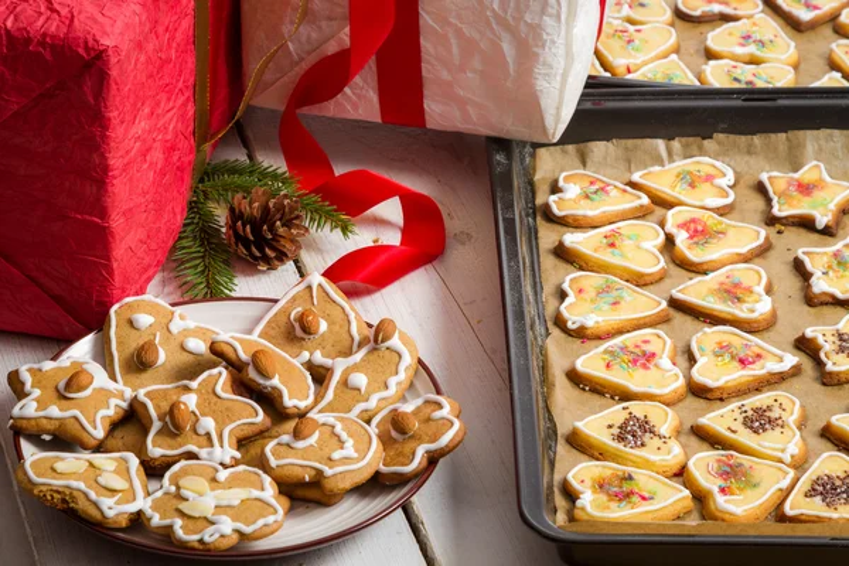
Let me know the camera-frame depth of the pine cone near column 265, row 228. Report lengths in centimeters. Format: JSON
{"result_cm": 100.8}

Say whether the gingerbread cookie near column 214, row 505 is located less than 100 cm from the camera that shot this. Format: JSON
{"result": true}

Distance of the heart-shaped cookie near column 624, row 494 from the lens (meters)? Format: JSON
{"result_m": 0.882}

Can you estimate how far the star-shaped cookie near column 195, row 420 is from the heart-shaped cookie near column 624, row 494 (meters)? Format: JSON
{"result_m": 0.207}

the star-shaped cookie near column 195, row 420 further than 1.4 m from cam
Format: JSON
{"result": false}

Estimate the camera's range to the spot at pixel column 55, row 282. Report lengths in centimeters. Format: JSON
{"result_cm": 93.1}

